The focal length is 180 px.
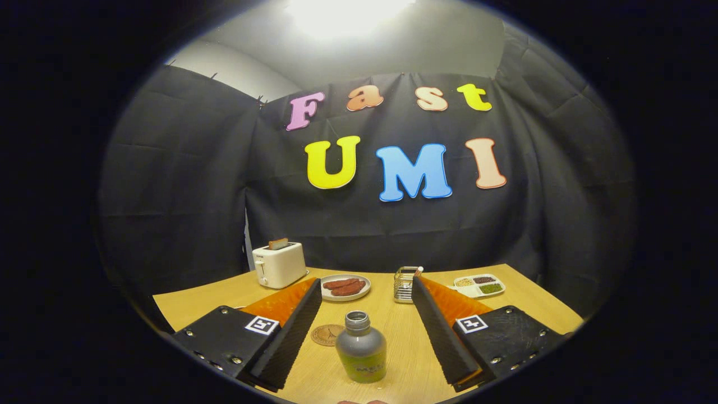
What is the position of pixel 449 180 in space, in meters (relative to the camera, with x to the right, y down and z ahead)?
(0.378, -0.146, 0.742)

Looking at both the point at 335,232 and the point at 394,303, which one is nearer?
the point at 394,303

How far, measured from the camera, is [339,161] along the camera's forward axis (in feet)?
2.91

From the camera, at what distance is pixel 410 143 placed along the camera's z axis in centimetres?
79.7

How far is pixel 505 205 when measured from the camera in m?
0.66

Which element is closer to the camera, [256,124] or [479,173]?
[479,173]

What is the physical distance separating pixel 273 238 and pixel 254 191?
1.251 ft

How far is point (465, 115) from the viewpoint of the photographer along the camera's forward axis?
0.73 metres

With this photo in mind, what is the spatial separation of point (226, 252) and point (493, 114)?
182.7 cm

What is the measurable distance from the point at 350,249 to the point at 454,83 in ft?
4.15

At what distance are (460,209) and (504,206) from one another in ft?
0.74

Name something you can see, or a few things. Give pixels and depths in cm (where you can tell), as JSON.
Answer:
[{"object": "round brown coaster", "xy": [327, 334], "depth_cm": 28.3}, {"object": "divided white tray", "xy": [479, 285], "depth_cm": 44.0}, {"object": "wire basket", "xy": [405, 284]}, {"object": "wooden table", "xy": [521, 292]}, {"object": "small clear bottle", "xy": [360, 348]}, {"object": "white toaster", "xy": [279, 264], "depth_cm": 55.7}]

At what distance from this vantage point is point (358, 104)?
902 mm

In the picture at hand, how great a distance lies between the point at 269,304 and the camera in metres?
0.09

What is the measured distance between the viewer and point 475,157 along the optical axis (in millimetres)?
710

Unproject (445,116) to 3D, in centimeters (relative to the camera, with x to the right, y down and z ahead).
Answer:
(41.9, -54.2, 76.2)

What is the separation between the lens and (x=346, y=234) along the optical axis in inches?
33.61

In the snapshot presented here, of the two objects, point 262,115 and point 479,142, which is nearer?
point 479,142
